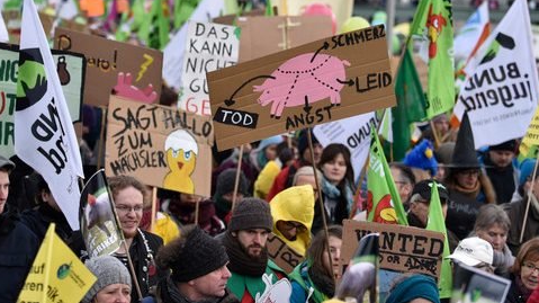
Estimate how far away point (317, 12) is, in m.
17.688
